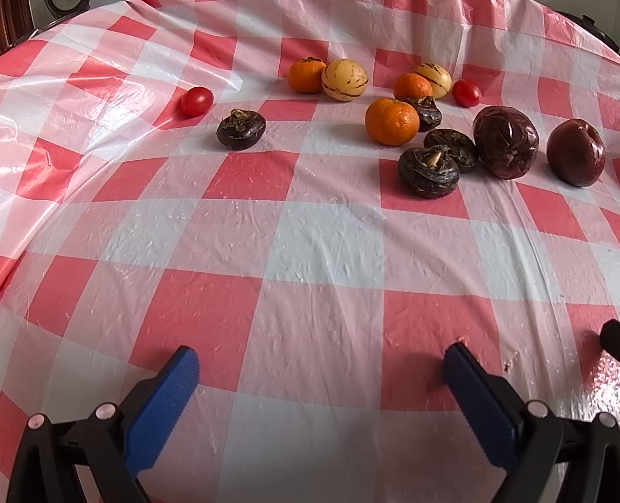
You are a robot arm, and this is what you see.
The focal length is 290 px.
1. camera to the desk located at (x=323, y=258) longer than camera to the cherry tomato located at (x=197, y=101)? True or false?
False.
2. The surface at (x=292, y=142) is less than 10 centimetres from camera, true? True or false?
False.
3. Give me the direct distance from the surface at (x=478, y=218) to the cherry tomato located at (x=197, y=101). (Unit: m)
About 0.278 metres apart.
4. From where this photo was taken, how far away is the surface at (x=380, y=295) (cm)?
Depth: 13.2 centimetres.
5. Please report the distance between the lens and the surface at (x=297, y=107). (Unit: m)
Somewhere near 0.267 metres.
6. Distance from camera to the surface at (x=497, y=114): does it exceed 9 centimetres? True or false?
True.
